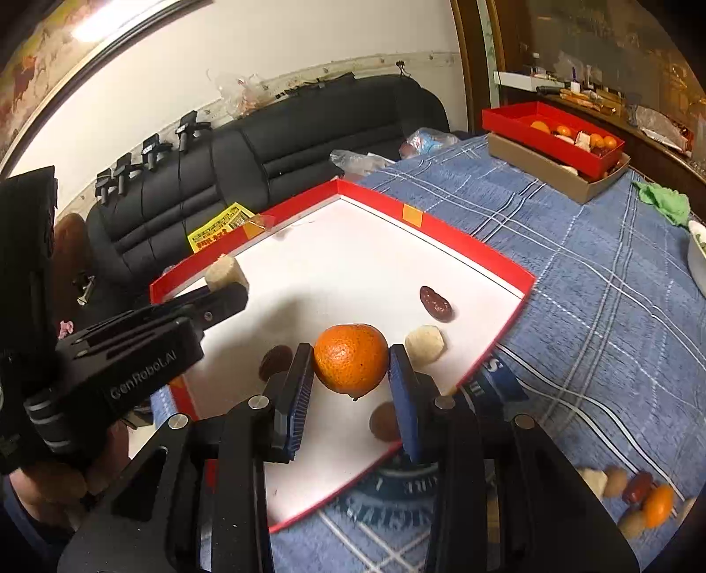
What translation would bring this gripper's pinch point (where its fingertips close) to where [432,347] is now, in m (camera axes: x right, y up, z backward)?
(0.052, -0.003, -0.037)

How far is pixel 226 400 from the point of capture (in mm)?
172

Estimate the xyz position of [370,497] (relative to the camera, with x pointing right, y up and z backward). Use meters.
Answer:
(0.012, -0.122, -0.122)

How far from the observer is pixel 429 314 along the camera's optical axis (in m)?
0.197

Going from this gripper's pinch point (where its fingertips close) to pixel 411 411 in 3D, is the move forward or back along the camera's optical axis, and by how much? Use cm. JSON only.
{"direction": "back", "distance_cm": 5.5}

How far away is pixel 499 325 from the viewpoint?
179mm

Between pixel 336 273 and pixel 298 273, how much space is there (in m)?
0.038

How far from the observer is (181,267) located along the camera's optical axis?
25.0 cm

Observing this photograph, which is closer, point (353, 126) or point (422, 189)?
point (422, 189)

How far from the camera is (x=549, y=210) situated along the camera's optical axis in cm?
26.0

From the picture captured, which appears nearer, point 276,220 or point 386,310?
point 386,310

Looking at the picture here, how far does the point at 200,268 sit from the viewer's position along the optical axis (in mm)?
265

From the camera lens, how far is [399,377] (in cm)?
9.3

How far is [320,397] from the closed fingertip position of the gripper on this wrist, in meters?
0.055

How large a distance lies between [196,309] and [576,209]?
0.415m

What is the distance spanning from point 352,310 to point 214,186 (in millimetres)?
1004

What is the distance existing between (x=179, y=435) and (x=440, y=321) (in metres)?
0.177

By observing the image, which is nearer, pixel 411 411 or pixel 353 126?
pixel 411 411

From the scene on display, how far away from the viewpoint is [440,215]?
290mm

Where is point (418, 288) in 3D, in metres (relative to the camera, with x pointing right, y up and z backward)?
(0.057, -0.001, -0.216)

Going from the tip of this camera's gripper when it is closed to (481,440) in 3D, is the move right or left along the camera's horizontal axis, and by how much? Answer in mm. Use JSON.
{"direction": "right", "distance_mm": 34}

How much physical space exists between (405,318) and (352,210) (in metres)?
0.165

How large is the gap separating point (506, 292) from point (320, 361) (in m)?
0.167

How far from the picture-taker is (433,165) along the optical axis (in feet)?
1.229

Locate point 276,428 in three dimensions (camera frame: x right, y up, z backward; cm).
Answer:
(-2.1, -4.1, -6.9)

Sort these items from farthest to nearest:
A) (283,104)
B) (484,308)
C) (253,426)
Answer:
(283,104) → (484,308) → (253,426)

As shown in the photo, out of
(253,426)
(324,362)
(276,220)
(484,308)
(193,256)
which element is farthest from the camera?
(276,220)
